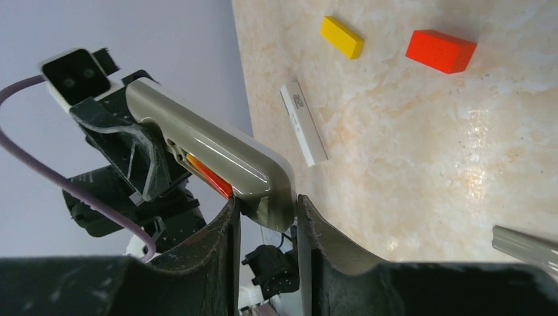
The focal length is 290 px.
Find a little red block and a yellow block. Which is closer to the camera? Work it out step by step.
Little red block: pixel (440, 51), depth ≈ 25.2 cm
Yellow block: pixel (335, 32), depth ≈ 37.8 cm
Compare the depths: 25.2 < 37.8
Closer: little red block
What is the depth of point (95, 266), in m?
0.03
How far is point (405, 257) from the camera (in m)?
0.38
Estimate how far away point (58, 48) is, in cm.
57.9
